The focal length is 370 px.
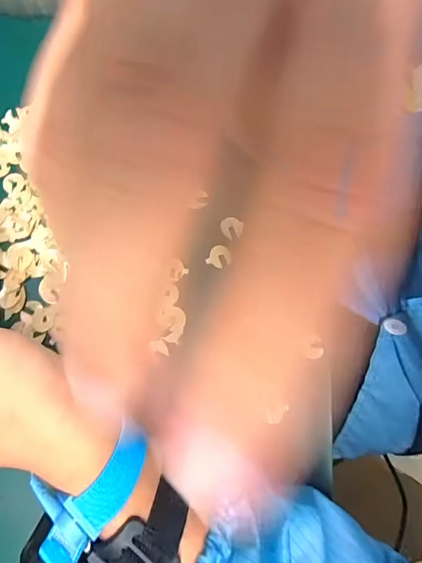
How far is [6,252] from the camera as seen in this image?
266 mm

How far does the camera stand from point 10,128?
0.895 feet

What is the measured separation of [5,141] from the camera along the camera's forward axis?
0.271 metres

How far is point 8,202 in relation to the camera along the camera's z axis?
0.271 m
